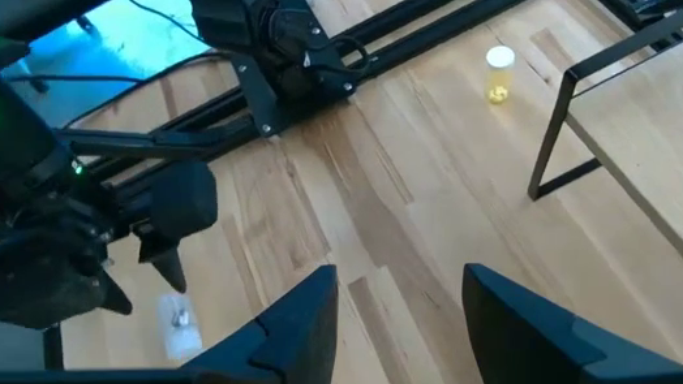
### Find out if the point at [562, 37] is farther than 320 mm from the camera
Return a boolean.
True

### In this image, is the point at [106, 366] over 250 mm away from the camera? Return a boolean.
True

### Length of the straight line joining the point at [124, 155] and the point at [545, 186]?
440 mm

### Depth reading at the point at [29, 210]?
254 mm

### Which is closer to the camera if you compare the point at [349, 115] and the point at [256, 9]?
The point at [256, 9]

### How far would I have to move to get from the point at [29, 210] to the point at [106, 366] in a straight line?
266 mm

### depth from camera for the point at [124, 155]
467 mm

### What's the as-the-crow-flies distance from the point at [562, 37] to the point at [256, 9]?
343 mm

